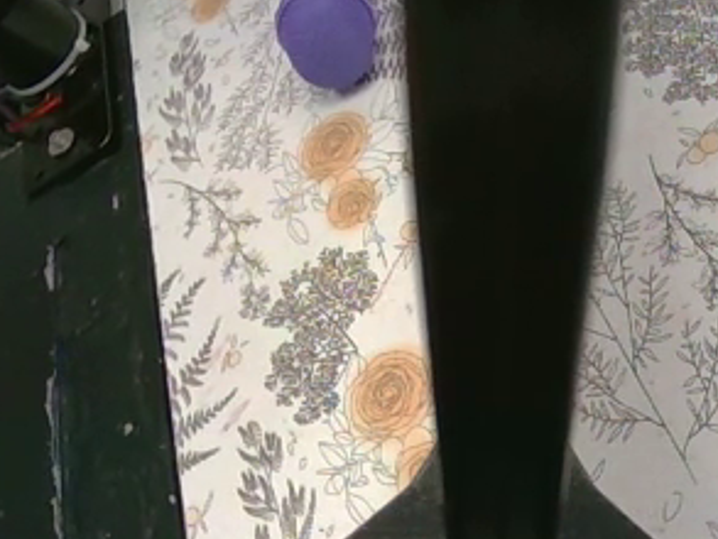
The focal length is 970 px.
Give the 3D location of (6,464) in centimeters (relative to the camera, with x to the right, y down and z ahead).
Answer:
(-17.4, 9.8, 51.0)

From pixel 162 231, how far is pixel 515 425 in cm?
48.1

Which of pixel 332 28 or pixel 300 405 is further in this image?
pixel 332 28

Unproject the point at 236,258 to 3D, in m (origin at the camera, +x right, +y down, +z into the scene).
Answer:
(-0.058, -0.005, 0.487)

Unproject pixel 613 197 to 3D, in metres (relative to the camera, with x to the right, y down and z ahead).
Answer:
(0.103, -0.029, 0.381)

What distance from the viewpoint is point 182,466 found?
17.36 inches

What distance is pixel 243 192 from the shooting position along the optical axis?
1.665ft

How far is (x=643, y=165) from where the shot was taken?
38.0 cm

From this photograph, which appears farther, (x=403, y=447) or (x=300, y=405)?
(x=300, y=405)

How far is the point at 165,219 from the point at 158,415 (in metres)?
0.116

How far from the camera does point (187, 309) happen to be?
489mm

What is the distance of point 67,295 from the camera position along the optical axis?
54.9 centimetres

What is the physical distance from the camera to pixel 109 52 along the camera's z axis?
646mm

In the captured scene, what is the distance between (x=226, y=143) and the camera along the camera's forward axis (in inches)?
21.07

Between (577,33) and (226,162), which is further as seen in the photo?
(226,162)

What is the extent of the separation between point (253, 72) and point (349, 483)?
26.2 cm

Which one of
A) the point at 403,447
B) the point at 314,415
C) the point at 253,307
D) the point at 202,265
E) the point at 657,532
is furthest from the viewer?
the point at 202,265

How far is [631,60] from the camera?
0.412 meters

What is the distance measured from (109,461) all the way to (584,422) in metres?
0.238

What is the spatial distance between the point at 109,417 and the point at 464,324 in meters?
0.450

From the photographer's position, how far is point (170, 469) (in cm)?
44.6

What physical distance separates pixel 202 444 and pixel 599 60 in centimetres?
41.3

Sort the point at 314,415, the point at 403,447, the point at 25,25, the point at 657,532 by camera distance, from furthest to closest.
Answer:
the point at 25,25 → the point at 314,415 → the point at 403,447 → the point at 657,532
